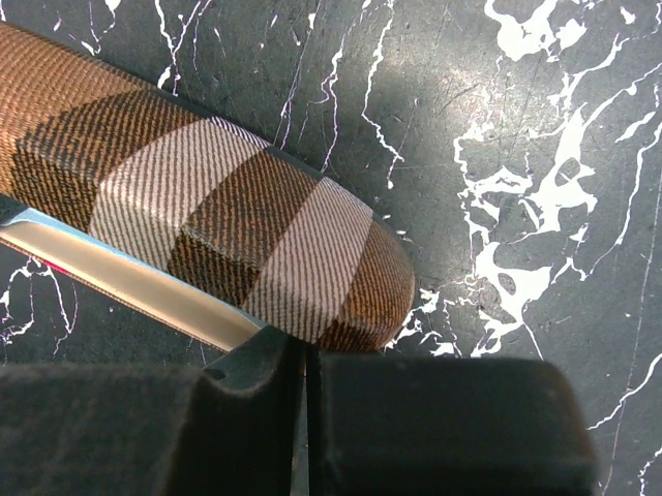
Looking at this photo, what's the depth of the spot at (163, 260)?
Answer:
It's roughly 8.5 cm from the lens.
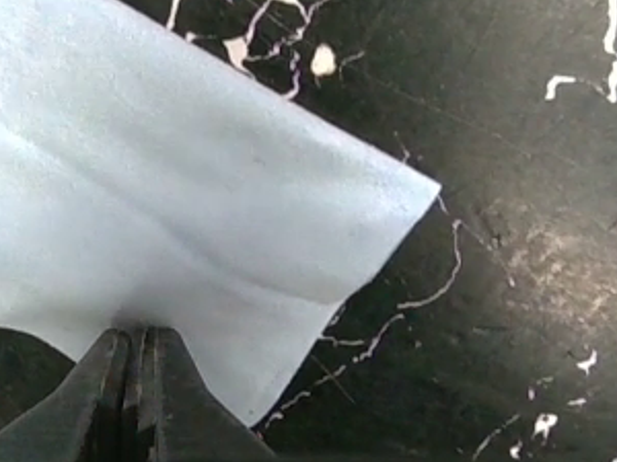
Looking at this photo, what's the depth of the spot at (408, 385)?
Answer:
It's roughly 14.8 cm from the lens.
